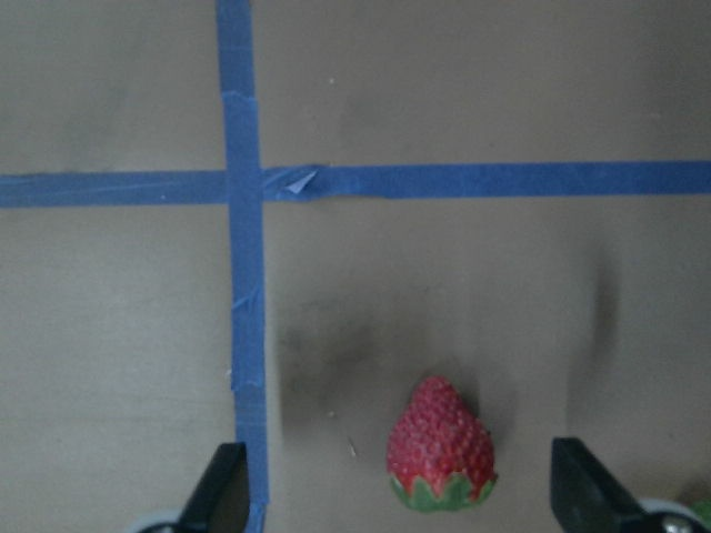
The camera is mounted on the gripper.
**Estimate depth: pixel [250, 454]. (Unit: centimetres) Tell me briefly.**
About 16.4 centimeters from the camera.

**Please report the distance between the lens and pixel [149, 39]. (Unit: centimetres) Tell me briefly.**
Approximately 14.8 centimeters.

**Measure the straight-line distance from pixel [149, 39] to pixel [406, 372]. (Unit: centimetres) Tell me briefly.**
Roughly 12.5 centimeters.

**I'd like the distance from the camera to pixel [406, 372]. (Unit: centimetres) Tell me briefly.**
16.1 centimeters or so.

**36 centimeters: is pixel [578, 399] farther than that from the camera? Return a boolean.**
False

**Tell me how far into the scene pixel [99, 91] sits, measured from the camera. (Unit: centimetres) Tell me briefly.**
Somewhere near 15.0 centimeters.

**Pixel [250, 454] to pixel [578, 399], how far in centimetres? Tell me briefly.**
The distance is about 10.5 centimeters.

